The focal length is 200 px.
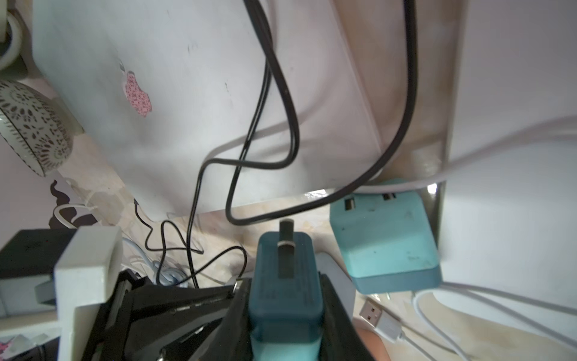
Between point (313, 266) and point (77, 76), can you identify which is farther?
point (77, 76)

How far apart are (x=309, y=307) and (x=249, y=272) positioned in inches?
7.17

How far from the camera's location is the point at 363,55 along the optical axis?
3.36 inches

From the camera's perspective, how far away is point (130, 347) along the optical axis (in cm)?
13.6

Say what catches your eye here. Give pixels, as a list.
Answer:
- teal charger block (284,265)

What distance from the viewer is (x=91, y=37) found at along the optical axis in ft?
0.50

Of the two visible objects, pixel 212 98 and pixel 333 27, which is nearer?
pixel 333 27

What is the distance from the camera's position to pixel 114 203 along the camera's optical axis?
376 mm

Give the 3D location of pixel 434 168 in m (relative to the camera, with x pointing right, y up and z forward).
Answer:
(0.072, 0.003, 0.095)

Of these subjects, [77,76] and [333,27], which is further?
[77,76]

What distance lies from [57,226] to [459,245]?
0.77 metres

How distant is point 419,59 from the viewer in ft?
0.26

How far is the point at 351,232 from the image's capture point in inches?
3.88

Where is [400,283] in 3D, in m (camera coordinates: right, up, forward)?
(0.059, -0.050, 0.100)

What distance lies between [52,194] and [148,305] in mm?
579

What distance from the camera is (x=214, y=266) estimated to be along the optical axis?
0.921 ft

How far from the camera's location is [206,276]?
0.32 meters
